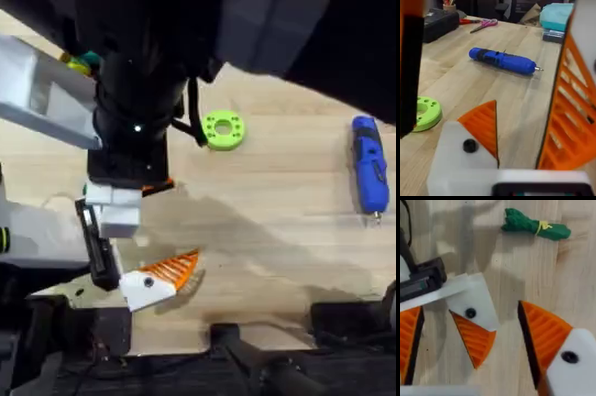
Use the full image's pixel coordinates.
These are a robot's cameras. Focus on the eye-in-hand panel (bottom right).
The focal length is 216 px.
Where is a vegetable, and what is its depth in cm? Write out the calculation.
Position in the image: (534, 226)
Edges: (505, 219), (571, 231)
Span in the image = sqrt((571 - 505)^2 + (231 - 219)^2) = 67 px
Physical span ≈ 10.1 cm
Distance = focal length * physical span / span in the image = 216 * 10.1 / 67 = 32.6 cm
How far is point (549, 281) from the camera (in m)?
0.372
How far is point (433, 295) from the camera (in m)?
0.185
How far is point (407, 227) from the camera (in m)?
0.347
